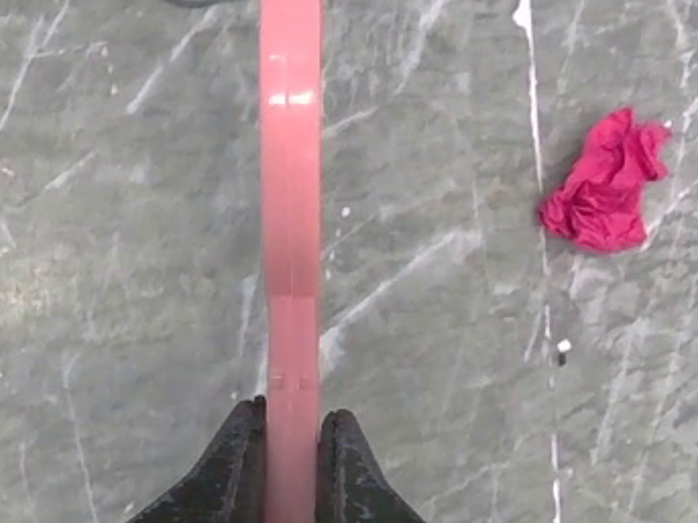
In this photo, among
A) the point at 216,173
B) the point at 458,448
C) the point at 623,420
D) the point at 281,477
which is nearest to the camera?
the point at 281,477

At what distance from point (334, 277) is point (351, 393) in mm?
52

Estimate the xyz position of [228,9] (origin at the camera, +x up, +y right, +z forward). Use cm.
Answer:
(10.9, -5.2, 38.8)

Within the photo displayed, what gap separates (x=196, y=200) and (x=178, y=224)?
13 mm

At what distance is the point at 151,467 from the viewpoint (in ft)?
1.18

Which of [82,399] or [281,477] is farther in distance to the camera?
[82,399]

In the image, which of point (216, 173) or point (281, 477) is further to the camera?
point (216, 173)

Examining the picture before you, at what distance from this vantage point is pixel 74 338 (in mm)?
355

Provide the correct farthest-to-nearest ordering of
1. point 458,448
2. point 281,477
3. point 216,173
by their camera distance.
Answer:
point 458,448 > point 216,173 > point 281,477

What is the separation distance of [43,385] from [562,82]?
282mm

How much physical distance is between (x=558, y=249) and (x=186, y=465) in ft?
0.68

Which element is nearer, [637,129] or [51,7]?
[51,7]

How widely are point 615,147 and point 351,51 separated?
132 millimetres

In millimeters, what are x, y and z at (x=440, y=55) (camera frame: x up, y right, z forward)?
(96, 43, 421)

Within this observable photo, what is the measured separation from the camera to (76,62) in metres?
0.36

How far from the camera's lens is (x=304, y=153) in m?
0.13

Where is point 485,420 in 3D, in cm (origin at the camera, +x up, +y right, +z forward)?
(-7.5, 6.4, 41.3)

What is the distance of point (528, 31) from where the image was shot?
1.436ft

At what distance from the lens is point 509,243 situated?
425mm

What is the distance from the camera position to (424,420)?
40.3 cm

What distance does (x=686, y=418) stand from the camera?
1.481 ft

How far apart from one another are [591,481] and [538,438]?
0.122ft

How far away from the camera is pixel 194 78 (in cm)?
38.0
